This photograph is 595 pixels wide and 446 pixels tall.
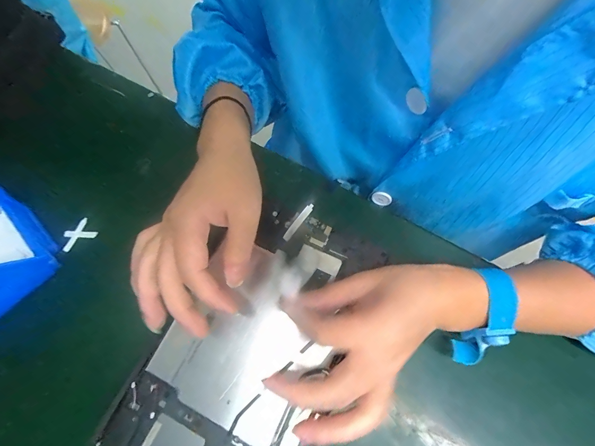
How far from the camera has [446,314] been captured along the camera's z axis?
22.8 centimetres

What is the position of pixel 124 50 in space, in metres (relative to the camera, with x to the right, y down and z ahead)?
(-0.585, -0.585, 1.054)

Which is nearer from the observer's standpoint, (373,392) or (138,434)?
(373,392)

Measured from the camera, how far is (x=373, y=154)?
0.949 feet

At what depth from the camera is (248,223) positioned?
233 mm

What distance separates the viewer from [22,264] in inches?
10.66

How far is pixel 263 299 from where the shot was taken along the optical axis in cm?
26.9

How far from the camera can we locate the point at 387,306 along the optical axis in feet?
0.653

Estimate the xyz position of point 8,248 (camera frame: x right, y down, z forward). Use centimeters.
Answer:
(-28.0, 2.4, 30.2)

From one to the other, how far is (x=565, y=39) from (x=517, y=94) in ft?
0.098

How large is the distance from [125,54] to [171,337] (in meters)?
1.161

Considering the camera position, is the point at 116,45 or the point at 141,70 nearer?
the point at 116,45

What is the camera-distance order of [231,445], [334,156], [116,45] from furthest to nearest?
1. [116,45]
2. [334,156]
3. [231,445]

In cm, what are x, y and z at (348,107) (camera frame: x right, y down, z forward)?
(4.4, -10.1, 27.2)

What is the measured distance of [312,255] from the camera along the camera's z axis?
28.2 centimetres

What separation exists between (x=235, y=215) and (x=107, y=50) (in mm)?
1050

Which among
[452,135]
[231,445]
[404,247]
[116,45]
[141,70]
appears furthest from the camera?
[141,70]

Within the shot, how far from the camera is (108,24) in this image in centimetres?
92.7

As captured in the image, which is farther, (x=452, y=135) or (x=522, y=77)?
(x=452, y=135)

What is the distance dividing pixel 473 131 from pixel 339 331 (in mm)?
152

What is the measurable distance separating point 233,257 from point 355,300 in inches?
3.55

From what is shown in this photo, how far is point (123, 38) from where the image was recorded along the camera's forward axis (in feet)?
3.313

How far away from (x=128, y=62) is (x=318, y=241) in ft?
3.907
